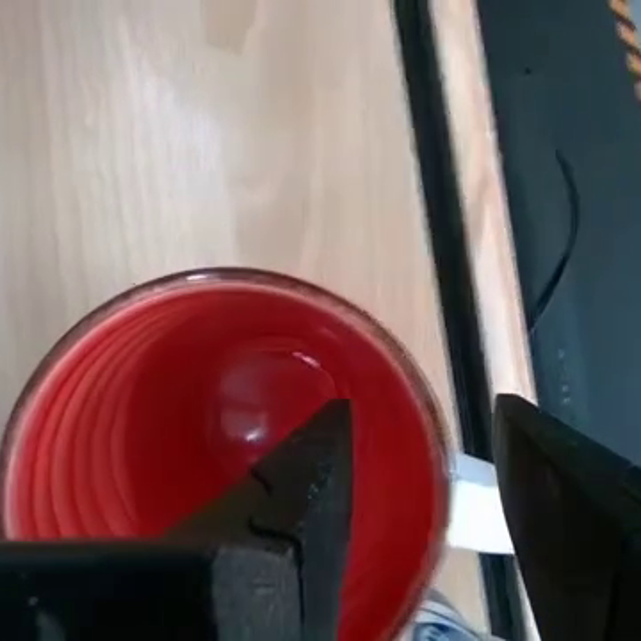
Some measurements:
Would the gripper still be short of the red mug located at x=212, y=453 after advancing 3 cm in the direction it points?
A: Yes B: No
A
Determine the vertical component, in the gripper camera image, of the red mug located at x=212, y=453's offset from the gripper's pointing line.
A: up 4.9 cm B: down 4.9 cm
B
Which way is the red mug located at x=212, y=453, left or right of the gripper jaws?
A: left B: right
A
